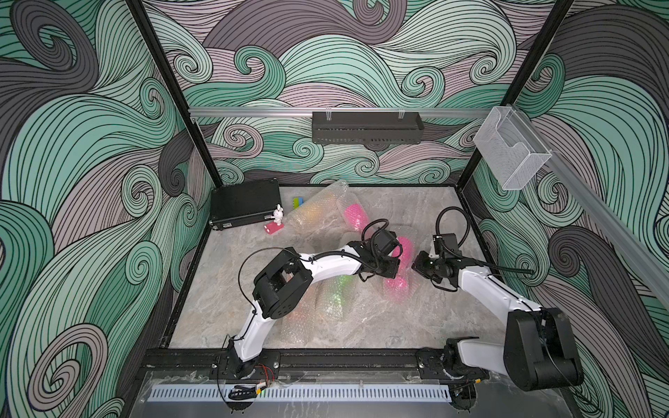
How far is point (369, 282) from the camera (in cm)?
91.8
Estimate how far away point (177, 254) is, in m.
0.941
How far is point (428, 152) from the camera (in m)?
1.132
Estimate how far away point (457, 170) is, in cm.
121.5
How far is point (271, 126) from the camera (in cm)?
103.6
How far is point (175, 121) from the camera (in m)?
0.930
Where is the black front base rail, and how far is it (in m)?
(430, 360), 0.747 m
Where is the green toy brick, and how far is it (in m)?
(296, 202), 1.164 m
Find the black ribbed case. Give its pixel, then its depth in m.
(258, 199), 1.196 m
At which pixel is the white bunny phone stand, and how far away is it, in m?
(278, 214), 1.029 m
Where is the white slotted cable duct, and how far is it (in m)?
(436, 392), 0.708 m
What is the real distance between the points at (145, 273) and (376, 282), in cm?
75.4
